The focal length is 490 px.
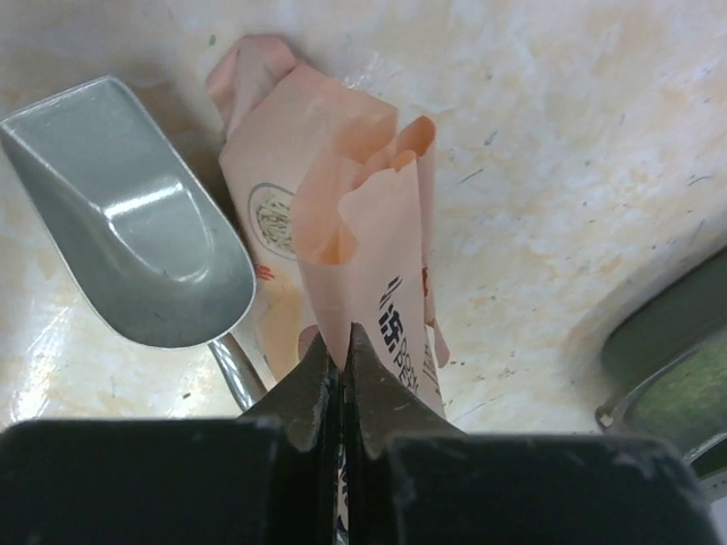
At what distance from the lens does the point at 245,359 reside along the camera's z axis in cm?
33.2

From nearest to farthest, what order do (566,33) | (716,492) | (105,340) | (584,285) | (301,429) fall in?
1. (301,429)
2. (566,33)
3. (105,340)
4. (584,285)
5. (716,492)

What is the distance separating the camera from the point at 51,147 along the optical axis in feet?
0.674

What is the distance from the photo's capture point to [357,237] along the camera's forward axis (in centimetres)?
13.3

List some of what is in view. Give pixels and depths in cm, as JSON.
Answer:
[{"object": "grey scoop", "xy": [132, 227], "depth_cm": 25.2}]

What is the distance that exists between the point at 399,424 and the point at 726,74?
0.358 metres

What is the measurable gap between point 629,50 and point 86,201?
0.306 m

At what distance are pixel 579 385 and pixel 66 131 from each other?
47.6 cm

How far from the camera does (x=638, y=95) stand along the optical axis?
305mm

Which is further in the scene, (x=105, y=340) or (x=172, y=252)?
(x=105, y=340)

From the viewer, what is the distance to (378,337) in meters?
0.152

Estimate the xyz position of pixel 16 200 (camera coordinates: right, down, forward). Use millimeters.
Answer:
(-169, -35, 229)

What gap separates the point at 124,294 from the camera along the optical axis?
25.3 centimetres

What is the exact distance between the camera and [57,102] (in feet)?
0.626

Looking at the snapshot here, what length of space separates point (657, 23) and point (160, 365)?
362 millimetres

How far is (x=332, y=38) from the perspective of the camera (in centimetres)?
23.1

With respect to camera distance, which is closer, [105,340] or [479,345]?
[105,340]

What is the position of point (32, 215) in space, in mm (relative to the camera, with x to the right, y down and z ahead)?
(-165, -29, 236)
